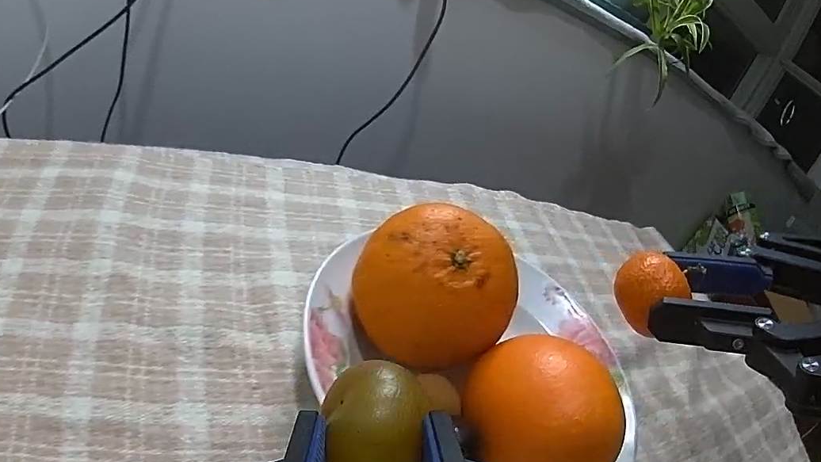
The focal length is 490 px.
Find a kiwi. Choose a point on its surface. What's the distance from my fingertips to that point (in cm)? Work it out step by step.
Where the fingertips would meet: at (373, 427), depth ≈ 13.1 cm
Kiwi: at (372, 432), depth ≈ 11.8 cm
Ahead = object depth - fingertip depth = 11.8 - 13.1 = -1.3 cm
Right of the fingertips ≈ 0.0 cm
Down from the fingertips ≈ -0.2 cm
Straight-line distance = sqrt(ahead^2 + right^2 + down^2) = sqrt((-1.3)^2 + 0.0^2 + (-0.2)^2) = 1.3 cm
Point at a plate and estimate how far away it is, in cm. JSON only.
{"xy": [322, 321], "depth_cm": 20.5}
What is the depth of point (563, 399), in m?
0.17
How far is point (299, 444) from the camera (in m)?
0.10
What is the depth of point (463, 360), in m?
0.21
